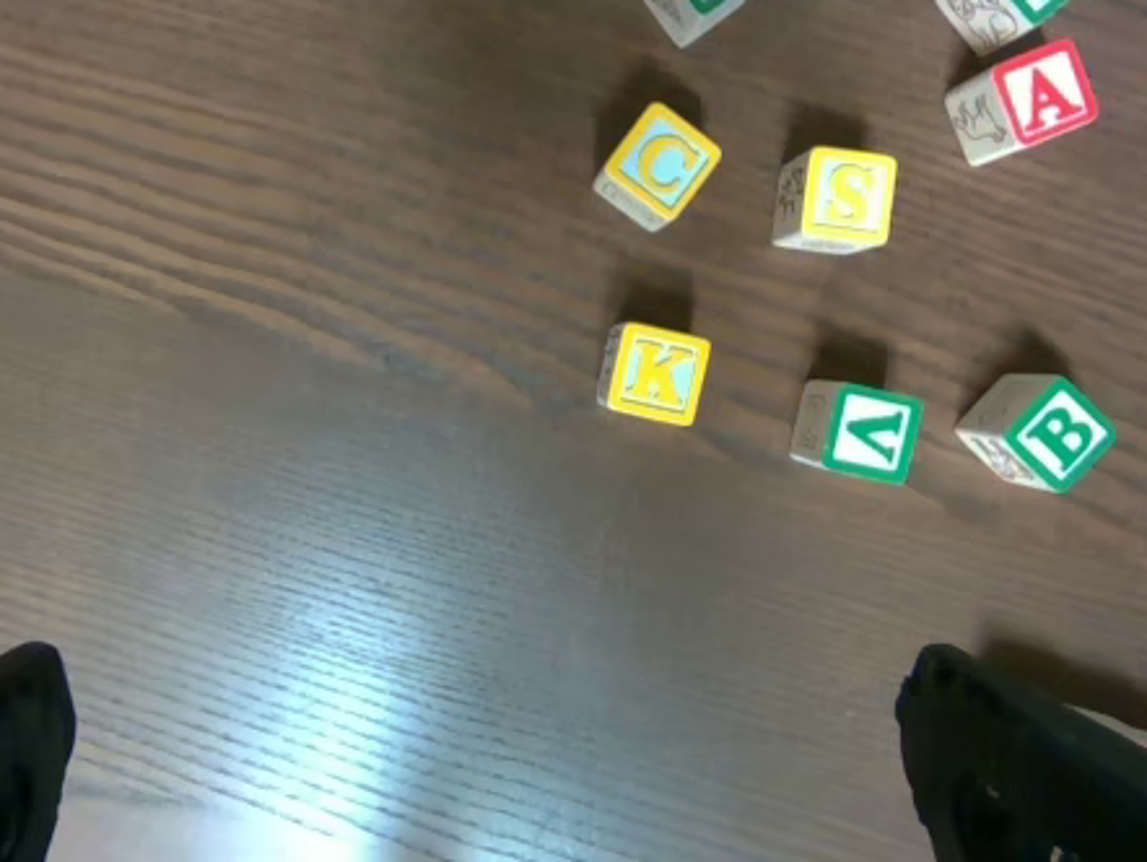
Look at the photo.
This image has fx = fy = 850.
> To separate the yellowish cube at (655,369) from the light-wood cube at (1039,434) by inserting the gripper between them, on which side of the yellowish cube at (655,369) does it enter in the image, left or right?
right
> If you tore the picture into two strips with a vertical tear separating the light-wood cube at (1039,434) from the yellowish cube at (655,369), which strip would the light-wood cube at (1039,434) be on, the left or right strip?
right
